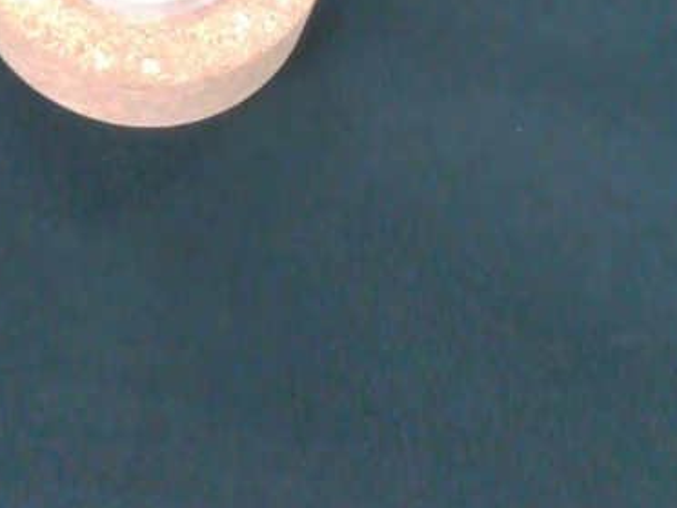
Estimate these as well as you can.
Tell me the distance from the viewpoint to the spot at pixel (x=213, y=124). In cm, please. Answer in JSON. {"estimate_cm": 24.7}
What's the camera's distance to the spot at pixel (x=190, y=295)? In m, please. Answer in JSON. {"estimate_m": 0.238}
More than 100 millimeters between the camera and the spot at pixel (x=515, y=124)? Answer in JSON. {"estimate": true}
